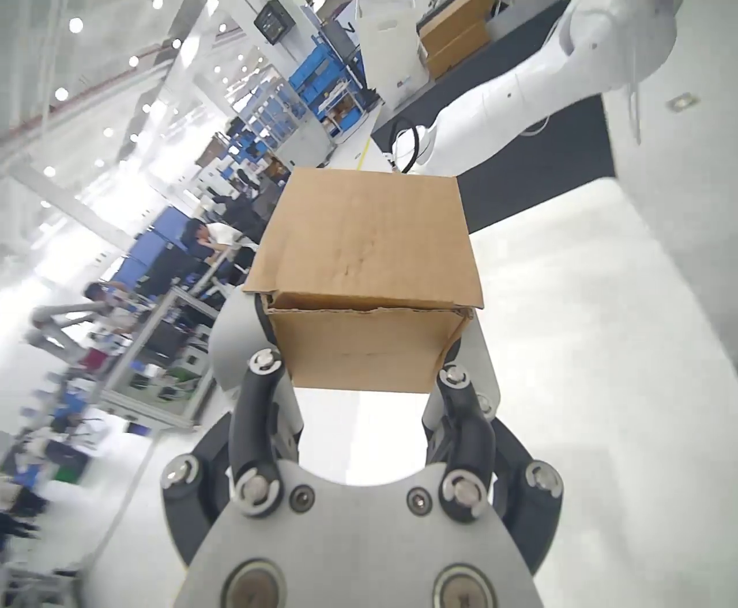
Query: Please report the distance between the lens and the spot at pixel (173, 284). [m] Roughly is fine.
Result: The spot at pixel (173, 284) sits about 2.9 m away.
Query: I need to know if the spot at pixel (143, 218) is closer than 10 m to the camera. Return a boolean.
Result: True
Query: How far into the scene is the spot at pixel (78, 364), counting from the camera (m)? Roughly is fine.
Result: About 2.4 m from the camera.
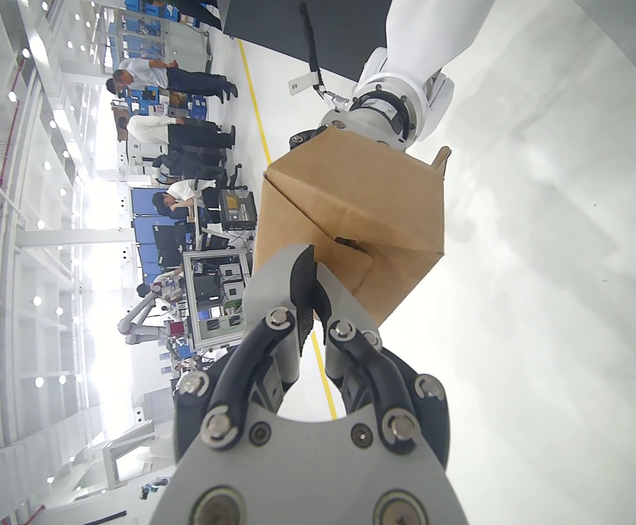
Query: Please report the distance between the lens and the spot at pixel (287, 20). [m] Roughly is fine.
Result: The spot at pixel (287, 20) sits about 0.8 m away.
Query: I need to know if the spot at pixel (195, 25) is closer than 9 m to the camera. Return a boolean.
Result: True
Query: How far into the scene is the spot at pixel (218, 277), counting from the camera (m)? Roughly is fine.
Result: About 3.4 m from the camera.
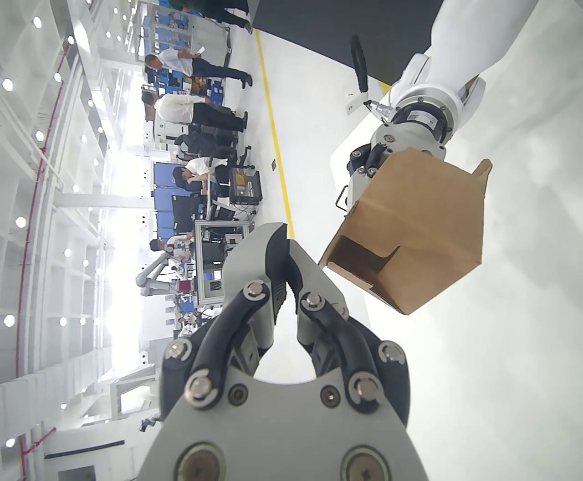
Query: Please report the distance between the lens and the spot at pixel (371, 309). [m] Roughly is fine.
Result: The spot at pixel (371, 309) sits about 0.6 m away.
Query: I need to know if the spot at pixel (212, 275) is closer than 2 m to the camera. Return a boolean.
Result: False
Query: How far into the scene is the spot at pixel (283, 350), counting from the camera (m)? Roughly is fine.
Result: About 2.6 m from the camera.
